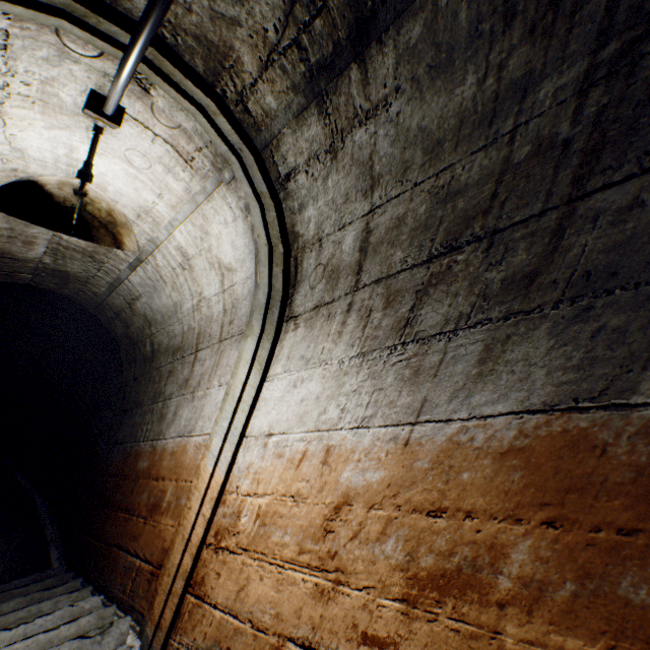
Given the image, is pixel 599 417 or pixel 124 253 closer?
pixel 599 417

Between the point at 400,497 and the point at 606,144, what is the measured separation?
1.18 m

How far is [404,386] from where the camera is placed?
3.81ft

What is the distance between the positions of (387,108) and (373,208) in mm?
326

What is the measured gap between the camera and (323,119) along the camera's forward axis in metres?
1.17

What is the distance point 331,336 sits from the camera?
1.43 m

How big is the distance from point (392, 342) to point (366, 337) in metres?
0.12

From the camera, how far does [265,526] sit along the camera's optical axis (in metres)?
1.51

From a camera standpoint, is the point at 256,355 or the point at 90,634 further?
the point at 90,634

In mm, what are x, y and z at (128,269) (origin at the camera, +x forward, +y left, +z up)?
(2186, 1322, 372)

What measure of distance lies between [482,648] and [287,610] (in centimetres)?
80

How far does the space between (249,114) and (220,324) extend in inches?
46.9

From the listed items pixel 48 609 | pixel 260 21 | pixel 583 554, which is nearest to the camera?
pixel 583 554

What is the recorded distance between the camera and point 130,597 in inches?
90.9

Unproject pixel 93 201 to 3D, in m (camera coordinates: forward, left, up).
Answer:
(1.20, 0.85, 0.46)

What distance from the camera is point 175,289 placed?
219cm

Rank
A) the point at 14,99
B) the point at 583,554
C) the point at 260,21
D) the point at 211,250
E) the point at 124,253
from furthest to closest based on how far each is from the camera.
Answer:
the point at 124,253 → the point at 211,250 → the point at 14,99 → the point at 260,21 → the point at 583,554

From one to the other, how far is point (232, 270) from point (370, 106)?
43.6 inches

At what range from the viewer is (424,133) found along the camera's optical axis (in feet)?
3.54

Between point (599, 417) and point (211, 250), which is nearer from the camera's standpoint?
point (599, 417)

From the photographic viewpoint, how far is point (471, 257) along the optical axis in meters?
1.06

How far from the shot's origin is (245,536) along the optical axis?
160cm

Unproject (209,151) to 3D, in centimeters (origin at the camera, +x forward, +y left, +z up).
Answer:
(136, 48, 72)
